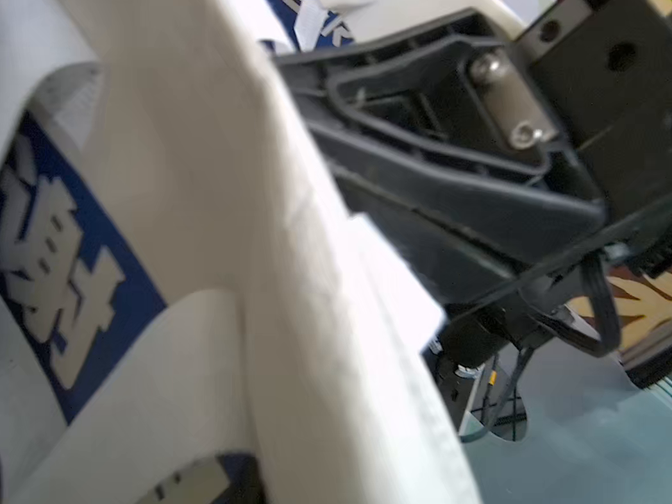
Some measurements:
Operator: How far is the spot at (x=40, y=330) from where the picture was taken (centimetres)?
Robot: Looks like 12.9 centimetres.
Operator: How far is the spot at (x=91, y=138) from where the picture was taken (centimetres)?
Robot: Looks like 9.4 centimetres.
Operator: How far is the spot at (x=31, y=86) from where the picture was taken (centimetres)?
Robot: Looks like 8.5 centimetres.
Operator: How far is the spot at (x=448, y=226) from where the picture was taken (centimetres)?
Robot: Looks like 10.2 centimetres.
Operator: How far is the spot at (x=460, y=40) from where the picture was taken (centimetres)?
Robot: Looks like 11.1 centimetres.
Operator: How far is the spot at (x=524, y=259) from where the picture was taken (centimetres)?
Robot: Looks like 11.2 centimetres.
